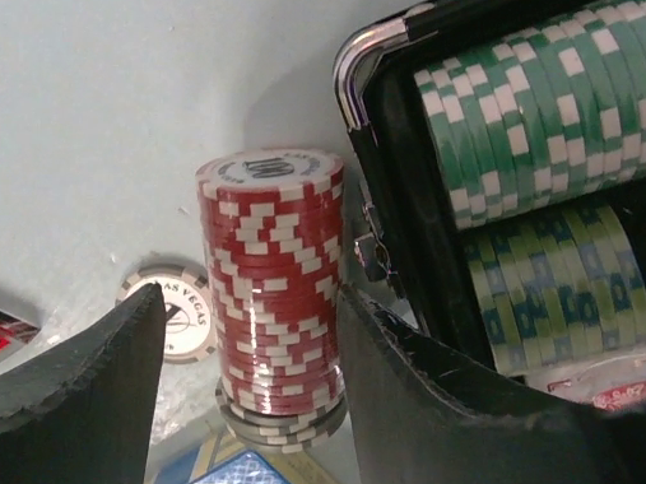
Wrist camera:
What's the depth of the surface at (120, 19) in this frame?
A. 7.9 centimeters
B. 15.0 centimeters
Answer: B.
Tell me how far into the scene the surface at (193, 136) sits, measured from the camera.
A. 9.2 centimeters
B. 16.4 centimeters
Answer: B.
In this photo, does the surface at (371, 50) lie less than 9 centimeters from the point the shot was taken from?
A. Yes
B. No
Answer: B.
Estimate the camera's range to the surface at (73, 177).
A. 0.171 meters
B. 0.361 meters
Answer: A.
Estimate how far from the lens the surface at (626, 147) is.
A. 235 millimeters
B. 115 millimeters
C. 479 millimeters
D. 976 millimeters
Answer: B.
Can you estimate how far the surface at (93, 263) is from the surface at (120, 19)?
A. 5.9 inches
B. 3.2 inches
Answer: B.
